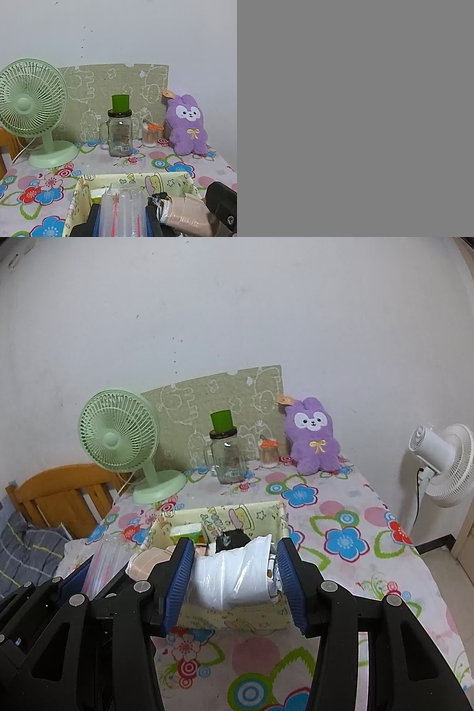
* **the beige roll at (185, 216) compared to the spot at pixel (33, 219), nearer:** The beige roll at (185, 216).
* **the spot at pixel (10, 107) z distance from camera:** 16.4 inches.
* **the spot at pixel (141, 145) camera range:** 25.7 inches.
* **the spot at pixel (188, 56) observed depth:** 24.8 inches.
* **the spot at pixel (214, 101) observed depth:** 26.8 inches.
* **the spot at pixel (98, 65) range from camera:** 24.9 inches.
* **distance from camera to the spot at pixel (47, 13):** 22.1 inches.
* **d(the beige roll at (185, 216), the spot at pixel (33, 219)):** 13.6 inches.
